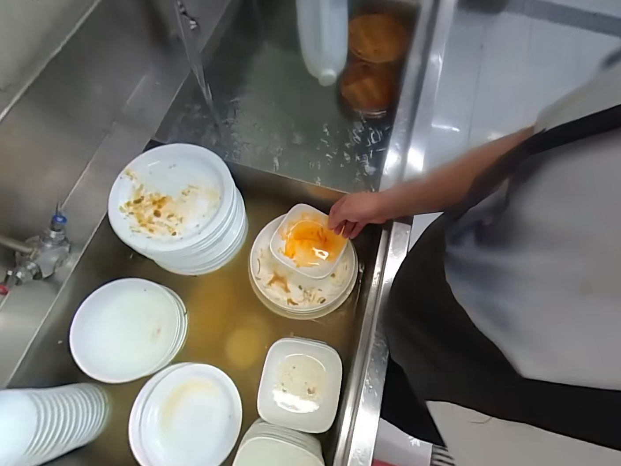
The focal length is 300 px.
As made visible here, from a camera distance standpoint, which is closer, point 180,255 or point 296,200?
point 180,255

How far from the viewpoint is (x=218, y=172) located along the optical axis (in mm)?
623

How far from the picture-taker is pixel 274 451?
0.519 metres

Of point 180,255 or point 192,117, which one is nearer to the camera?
point 180,255

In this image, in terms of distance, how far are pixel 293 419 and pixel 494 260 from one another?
0.491m

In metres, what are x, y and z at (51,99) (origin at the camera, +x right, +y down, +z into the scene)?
(-0.485, -0.249, 0.570)

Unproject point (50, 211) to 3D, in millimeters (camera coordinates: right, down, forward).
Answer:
(-508, -43, 596)

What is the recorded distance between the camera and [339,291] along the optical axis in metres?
0.668

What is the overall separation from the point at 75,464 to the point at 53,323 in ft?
0.813

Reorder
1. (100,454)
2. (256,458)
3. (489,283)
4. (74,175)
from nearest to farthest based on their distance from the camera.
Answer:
(489,283) < (256,458) < (100,454) < (74,175)

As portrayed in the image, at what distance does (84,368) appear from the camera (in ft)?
1.825

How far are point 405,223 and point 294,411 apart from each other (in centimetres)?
41.1

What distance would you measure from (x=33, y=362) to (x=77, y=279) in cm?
15.8

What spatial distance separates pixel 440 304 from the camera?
0.263 metres

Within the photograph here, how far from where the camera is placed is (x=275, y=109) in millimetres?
851

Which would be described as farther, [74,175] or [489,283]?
[74,175]

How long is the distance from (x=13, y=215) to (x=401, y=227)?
0.703m

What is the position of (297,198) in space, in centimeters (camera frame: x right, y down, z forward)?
(-3.2, -8.4, 74.2)

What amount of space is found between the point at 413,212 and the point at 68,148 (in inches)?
27.28

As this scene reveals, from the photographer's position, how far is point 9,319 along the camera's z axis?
55.5 centimetres

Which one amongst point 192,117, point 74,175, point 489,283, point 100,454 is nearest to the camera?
point 489,283

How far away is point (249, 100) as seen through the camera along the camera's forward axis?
0.791 meters

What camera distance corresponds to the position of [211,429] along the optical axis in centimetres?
59.1
